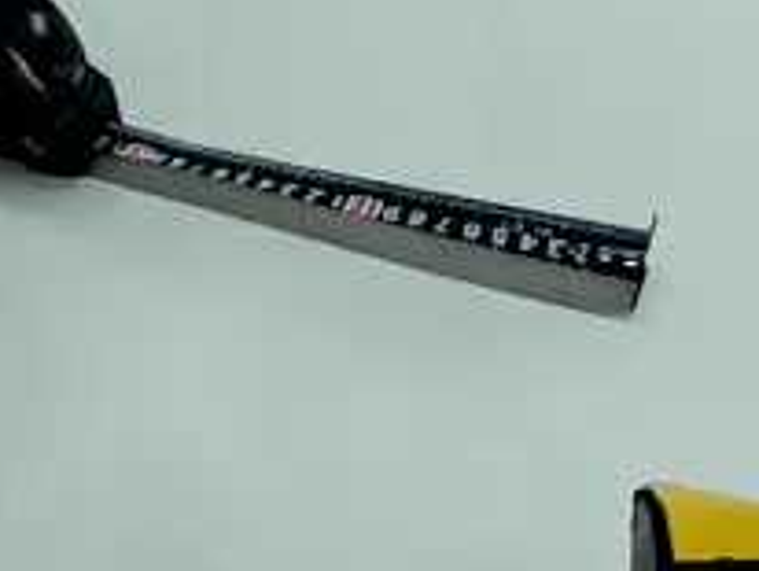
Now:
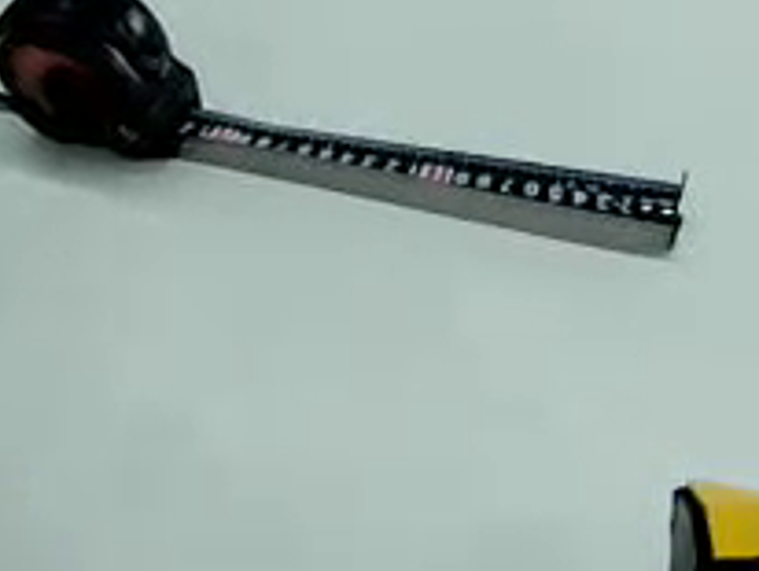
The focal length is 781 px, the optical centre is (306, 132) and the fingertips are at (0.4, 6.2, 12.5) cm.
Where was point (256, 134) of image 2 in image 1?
[171, 153]
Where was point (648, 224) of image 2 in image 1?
[608, 279]
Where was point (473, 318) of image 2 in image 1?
[417, 363]
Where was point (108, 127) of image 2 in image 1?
[16, 137]
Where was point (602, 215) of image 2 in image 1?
[555, 264]
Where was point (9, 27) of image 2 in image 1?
out of view
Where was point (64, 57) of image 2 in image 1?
out of view
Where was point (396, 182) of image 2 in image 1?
[326, 216]
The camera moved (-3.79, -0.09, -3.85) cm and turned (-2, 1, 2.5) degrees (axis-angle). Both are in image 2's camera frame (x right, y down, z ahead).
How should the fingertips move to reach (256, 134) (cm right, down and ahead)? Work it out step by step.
Same point in image 1: (171, 153)
Lens distortion: small
Corrected for the turn = (171, 153) rotated by (2, -1, -2.5) degrees = (157, 132)
Shift in x = 157 - 256 = -99 px
Pixels from centre = 157 - 306 = -149 px
Depth = (focal length · move right - pixels from centre · move ahead) / shift = (781 · (-3.79) - (-149) · (-3.85)) / (-99) = (-2959.99 - 573.65) / (-99) = -3533.64 / (-99) = 35.7 cm
Right of the camera = (x - centre x) · depth / focal length = (256 - 306) · 35.7 / 781 = -2.3 cm
Down from the camera = (y - centre y) · depth / focal length = (134 - 132) · 35.7 / 781 = 0.1 cm
From the fingertips = (right, down, depth) - fingertips = (-2.3, 0.1, 35.7) - (0.4, 6.2, 12.5) = (-2.7, -6.1, 23.2) cm
Would the fingertips close on that exact spot? no
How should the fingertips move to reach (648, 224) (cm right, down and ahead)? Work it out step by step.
Same point in image 1: (608, 279)
Lens distortion: too large to triangulate
Depth ≈ 28.2 cm
Right of the camera ≈ 13.3 cm
Down from the camera ≈ 3.6 cm
From the fingertips = (right, down, depth) - fingertips = (13.3, 3.6, 28.2) - (0.4, 6.2, 12.5) = (12.9, -2.6, 15.7) cm
Would the fingertips close on that exact spot? no
